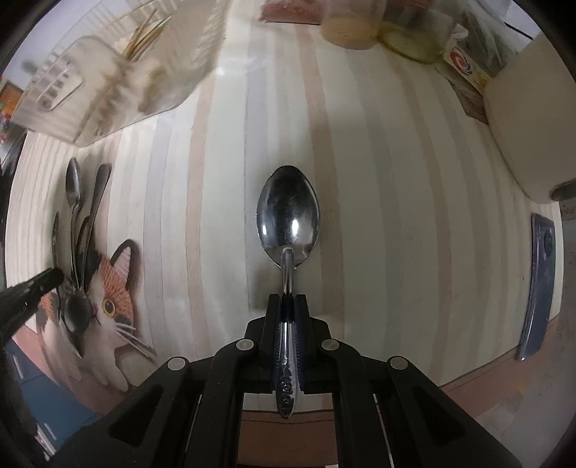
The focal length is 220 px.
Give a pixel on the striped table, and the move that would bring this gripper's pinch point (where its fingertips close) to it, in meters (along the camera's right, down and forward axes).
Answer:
(396, 215), offset (0.061, -0.053, -0.013)

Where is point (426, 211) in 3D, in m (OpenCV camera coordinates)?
(0.085, -0.020, 0.115)

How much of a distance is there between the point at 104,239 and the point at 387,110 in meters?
0.222

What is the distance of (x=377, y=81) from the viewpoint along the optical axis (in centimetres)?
12.3

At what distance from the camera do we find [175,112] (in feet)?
0.419

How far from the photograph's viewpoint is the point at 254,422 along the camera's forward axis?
0.359 feet

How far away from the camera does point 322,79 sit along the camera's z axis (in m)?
0.124

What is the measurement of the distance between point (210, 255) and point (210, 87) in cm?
12.4

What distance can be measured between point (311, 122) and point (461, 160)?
0.114 meters

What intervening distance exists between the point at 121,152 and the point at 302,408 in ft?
0.739

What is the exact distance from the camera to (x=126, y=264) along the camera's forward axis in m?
0.121

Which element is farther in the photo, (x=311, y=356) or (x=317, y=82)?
(x=317, y=82)

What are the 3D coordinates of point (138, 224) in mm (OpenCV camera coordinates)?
(-98, -13, 122)

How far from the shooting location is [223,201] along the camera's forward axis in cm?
12.0

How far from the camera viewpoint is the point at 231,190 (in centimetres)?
12.1

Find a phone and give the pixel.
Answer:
(540, 281)

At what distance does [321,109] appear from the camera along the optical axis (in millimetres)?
122

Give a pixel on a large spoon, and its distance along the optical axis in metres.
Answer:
(288, 219), 0.111 metres

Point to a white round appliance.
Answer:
(532, 126)

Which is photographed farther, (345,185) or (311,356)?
(345,185)

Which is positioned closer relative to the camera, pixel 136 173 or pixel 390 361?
pixel 390 361
